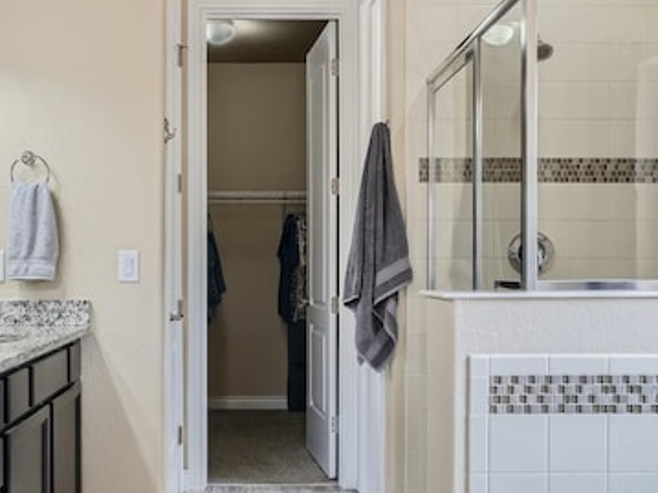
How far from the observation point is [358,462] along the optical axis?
10.9 ft

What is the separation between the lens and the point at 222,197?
501cm

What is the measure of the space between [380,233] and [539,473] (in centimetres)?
121

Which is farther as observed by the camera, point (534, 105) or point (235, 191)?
point (235, 191)

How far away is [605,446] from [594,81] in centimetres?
170

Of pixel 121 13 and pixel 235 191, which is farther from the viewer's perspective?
pixel 235 191

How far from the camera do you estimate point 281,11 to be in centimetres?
336

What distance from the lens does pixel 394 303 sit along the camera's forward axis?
2.73 m

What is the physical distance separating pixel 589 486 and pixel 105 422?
5.66 ft

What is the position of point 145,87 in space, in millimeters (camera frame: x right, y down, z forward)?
(-731, -632, 2589)

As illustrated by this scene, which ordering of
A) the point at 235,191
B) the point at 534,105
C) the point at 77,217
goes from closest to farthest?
the point at 534,105 < the point at 77,217 < the point at 235,191

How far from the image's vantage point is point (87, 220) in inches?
99.8

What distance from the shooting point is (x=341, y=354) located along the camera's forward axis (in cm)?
335

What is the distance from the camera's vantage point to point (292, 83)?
5266 mm

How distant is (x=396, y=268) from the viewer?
266 cm

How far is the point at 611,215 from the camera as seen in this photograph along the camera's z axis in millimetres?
2897

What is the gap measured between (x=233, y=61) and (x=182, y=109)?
209 centimetres

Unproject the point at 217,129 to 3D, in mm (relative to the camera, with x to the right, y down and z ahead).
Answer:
(-892, -923, 5196)

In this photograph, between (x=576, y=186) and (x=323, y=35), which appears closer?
(x=576, y=186)

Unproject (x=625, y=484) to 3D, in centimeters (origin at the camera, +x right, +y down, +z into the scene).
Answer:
(76, 62, 177)

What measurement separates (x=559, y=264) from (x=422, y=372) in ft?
2.34

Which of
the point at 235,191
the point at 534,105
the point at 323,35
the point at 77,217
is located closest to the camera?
the point at 534,105

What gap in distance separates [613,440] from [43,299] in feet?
6.65
